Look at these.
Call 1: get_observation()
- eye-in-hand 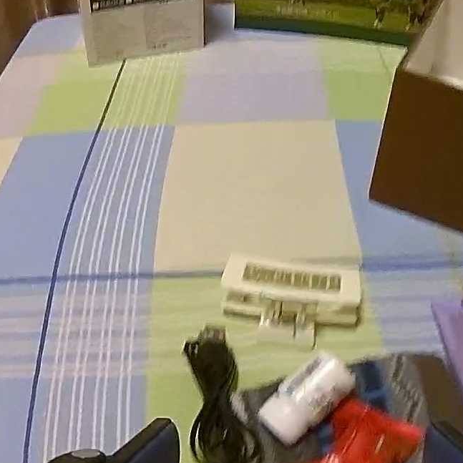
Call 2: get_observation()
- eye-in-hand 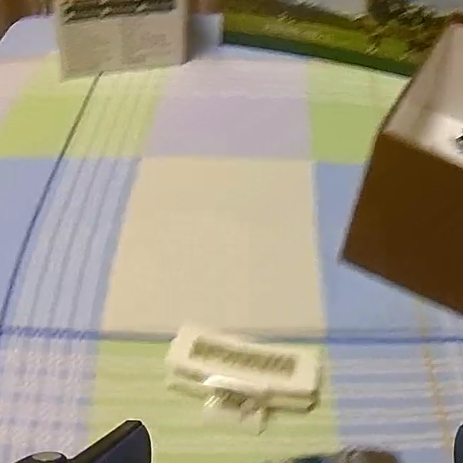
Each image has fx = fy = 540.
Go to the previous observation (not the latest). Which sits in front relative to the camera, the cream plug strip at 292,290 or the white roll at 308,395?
the white roll
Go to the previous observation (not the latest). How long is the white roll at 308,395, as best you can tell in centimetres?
about 4.9 cm
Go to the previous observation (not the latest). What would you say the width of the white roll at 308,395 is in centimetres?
about 2.8 cm
